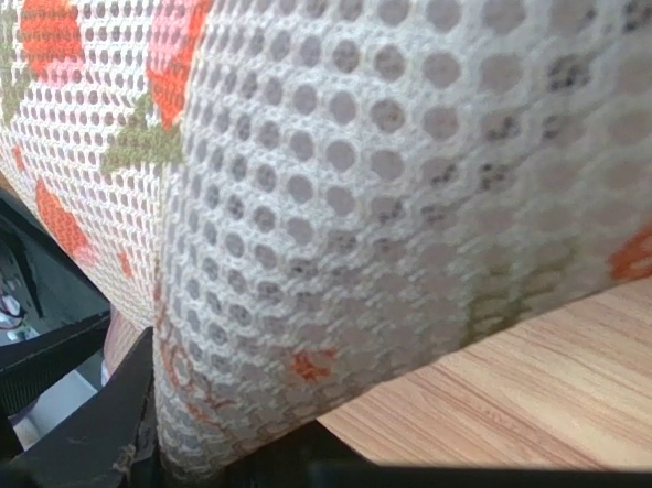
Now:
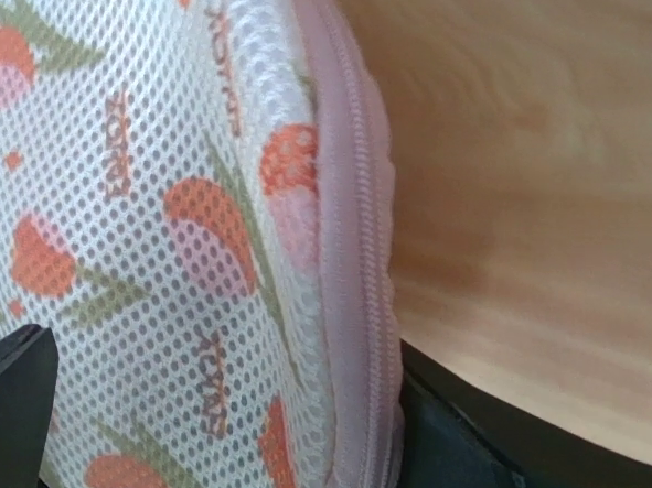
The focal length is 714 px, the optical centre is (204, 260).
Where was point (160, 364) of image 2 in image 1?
moved
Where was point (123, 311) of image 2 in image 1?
moved
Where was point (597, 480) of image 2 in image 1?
on the gripper
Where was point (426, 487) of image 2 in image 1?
on the gripper
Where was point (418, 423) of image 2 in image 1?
on the gripper
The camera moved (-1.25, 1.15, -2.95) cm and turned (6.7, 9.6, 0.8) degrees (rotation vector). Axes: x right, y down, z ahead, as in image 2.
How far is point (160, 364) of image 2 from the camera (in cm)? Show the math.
Same point in image 1: it moved, so can't triangulate
Estimated depth: about 15.3 cm
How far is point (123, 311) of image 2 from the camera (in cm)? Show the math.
Same point in image 1: it moved, so can't triangulate
Estimated depth: about 15.7 cm
